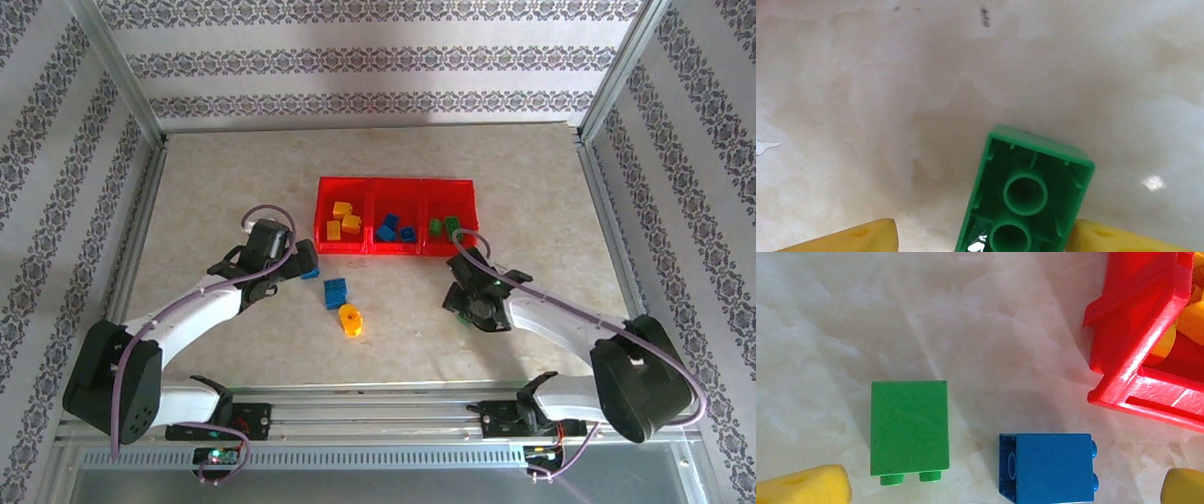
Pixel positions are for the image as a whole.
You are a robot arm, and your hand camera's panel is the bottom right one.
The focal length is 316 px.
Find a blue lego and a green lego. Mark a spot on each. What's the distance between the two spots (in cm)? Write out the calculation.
Blue lego: at (1047, 468), depth ≈ 14.3 cm
Green lego: at (908, 427), depth ≈ 13.1 cm
Offset in the image plane ≈ 6.3 cm
Depth offset = 14.3 − 13.1 = 1.2 cm
Straight-line distance = √(offset in the image plane² + depth offset²) = √(6.3² + 1.2²) = 6.4 cm
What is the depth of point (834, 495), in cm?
8.7
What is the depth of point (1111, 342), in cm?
17.1
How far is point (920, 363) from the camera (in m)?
0.168
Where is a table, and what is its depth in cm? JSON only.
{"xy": [912, 270], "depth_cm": 17.7}
